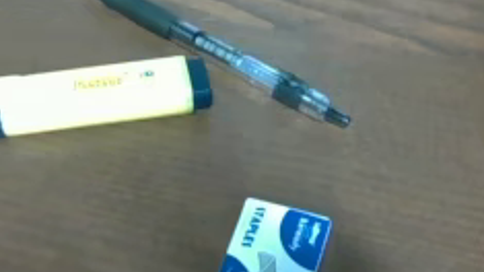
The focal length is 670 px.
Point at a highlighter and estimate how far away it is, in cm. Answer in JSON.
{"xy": [143, 89], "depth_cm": 26.7}
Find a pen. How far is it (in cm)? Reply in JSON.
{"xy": [289, 89], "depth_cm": 27.9}
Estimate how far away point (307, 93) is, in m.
0.28
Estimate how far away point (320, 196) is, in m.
0.25
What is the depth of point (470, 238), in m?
0.24
